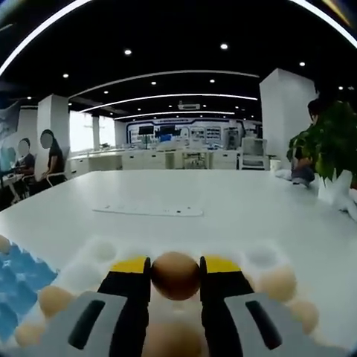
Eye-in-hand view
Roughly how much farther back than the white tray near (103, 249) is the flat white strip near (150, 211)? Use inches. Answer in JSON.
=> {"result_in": 8}
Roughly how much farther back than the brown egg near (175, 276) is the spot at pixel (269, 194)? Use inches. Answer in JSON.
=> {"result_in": 16}
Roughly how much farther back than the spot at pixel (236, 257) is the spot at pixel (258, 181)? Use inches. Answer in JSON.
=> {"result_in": 19}
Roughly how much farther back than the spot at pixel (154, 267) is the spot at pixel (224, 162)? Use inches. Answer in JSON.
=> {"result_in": 98}
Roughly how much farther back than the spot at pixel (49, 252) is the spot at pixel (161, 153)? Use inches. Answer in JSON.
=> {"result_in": 95}
